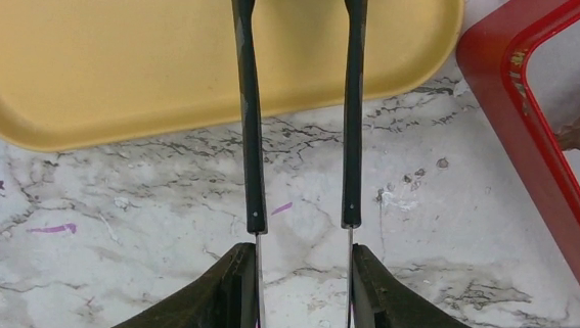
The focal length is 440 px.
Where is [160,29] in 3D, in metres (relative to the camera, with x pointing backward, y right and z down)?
(-0.204, -0.057, -0.059)

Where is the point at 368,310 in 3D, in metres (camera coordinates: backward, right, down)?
(-0.087, 0.016, 0.030)

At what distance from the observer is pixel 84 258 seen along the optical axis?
0.246 meters

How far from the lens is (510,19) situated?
0.548 ft

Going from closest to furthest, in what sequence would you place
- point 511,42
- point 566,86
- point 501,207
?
1. point 511,42
2. point 566,86
3. point 501,207

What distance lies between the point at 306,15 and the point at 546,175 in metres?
0.121

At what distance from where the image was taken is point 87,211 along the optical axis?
0.237m

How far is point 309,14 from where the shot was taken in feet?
0.649

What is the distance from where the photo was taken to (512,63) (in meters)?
0.145

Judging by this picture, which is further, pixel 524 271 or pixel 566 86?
pixel 524 271

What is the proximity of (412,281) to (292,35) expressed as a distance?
0.474 feet

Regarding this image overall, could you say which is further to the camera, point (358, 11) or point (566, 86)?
point (566, 86)

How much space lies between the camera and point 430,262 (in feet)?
0.772

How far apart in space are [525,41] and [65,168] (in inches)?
8.35

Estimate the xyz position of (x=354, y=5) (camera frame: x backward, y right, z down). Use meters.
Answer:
(-0.150, 0.022, -0.052)

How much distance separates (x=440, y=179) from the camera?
220mm

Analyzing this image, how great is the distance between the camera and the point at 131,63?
20.9 cm

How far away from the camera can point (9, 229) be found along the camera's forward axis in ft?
0.794

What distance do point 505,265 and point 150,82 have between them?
20.6cm

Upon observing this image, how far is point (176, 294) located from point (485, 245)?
18.6cm

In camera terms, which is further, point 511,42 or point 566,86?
point 566,86

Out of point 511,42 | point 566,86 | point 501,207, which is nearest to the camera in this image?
point 511,42

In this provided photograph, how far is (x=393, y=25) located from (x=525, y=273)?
0.503ft
